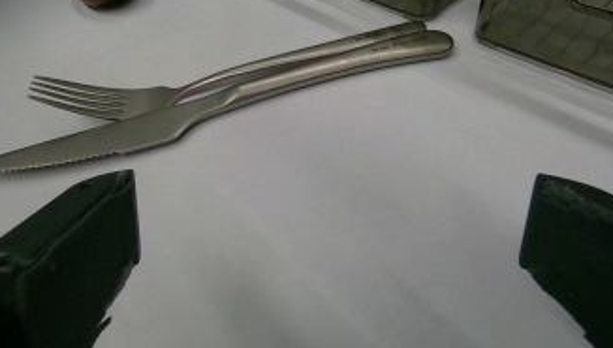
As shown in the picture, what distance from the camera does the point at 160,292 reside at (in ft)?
0.45

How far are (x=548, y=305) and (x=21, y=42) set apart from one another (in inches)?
12.26

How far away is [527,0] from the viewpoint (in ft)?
0.56

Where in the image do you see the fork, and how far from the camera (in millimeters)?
[172,93], 197 millimeters

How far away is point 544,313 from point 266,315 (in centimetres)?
8.0

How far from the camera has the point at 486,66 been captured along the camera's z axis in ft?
0.61

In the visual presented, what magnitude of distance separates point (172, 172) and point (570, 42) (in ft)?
0.57

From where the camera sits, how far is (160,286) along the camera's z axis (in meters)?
0.14

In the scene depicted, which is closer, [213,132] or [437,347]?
[437,347]

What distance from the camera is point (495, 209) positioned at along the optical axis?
0.465ft

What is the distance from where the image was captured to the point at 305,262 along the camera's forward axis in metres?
0.14

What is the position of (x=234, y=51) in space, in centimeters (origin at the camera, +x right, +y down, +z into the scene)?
(-3.9, -6.6, 21.6)

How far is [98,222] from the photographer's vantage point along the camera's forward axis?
0.07 meters

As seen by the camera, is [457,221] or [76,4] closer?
[457,221]

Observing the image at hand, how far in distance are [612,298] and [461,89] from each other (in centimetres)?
12.8

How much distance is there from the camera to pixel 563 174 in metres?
0.15

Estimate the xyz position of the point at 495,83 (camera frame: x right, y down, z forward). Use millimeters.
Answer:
(81, -39, 178)

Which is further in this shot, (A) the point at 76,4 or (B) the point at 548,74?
(A) the point at 76,4
